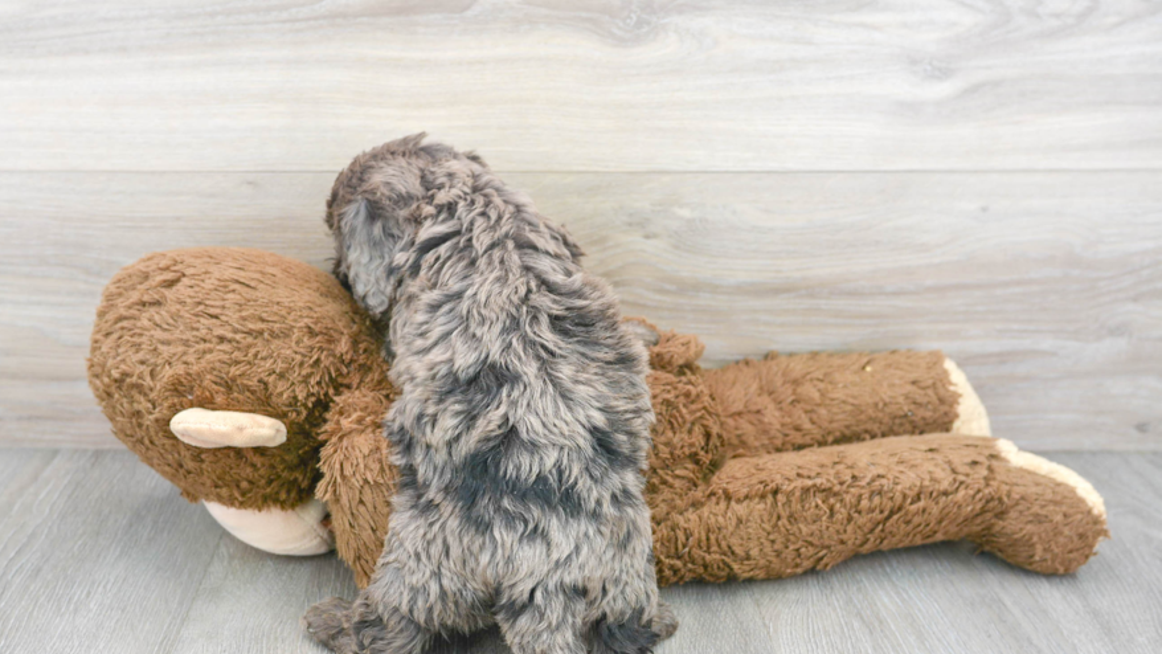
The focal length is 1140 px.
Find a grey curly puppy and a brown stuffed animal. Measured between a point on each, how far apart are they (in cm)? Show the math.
Grey curly puppy: at (495, 437), depth: about 63.4 cm
Brown stuffed animal: at (717, 448), depth: about 77.0 cm
Difference in the image plane: about 14.9 cm
Depth difference = 77.0 - 63.4 = 13.6 cm
Total distance = sqrt(difference in the image plane^2 + depth difference^2) = sqrt(14.9^2 + 13.6^2) = 20.2 cm
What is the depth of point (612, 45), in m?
0.788
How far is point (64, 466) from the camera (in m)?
0.898
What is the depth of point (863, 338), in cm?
87.7
